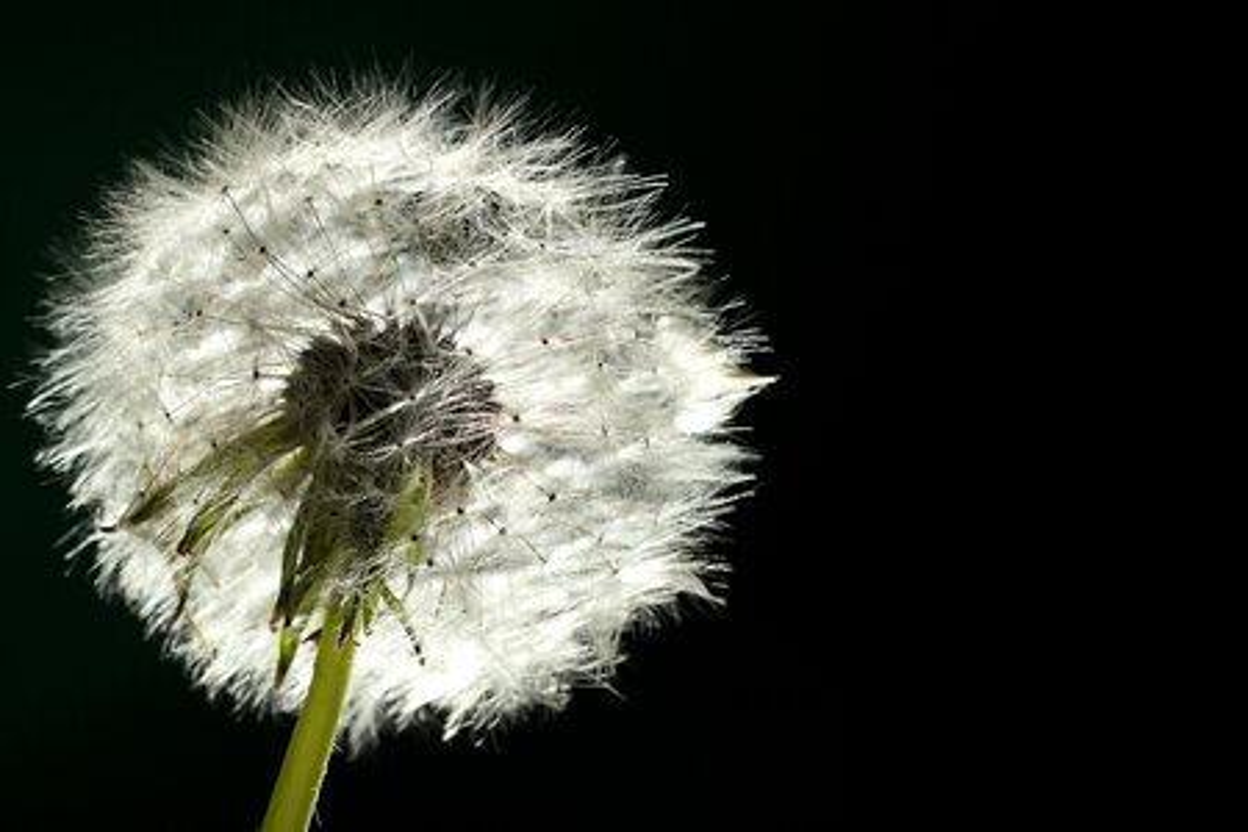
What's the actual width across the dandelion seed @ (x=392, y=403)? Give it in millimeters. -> 42 millimeters wide.
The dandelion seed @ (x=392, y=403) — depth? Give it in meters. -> 0.164 meters or so.
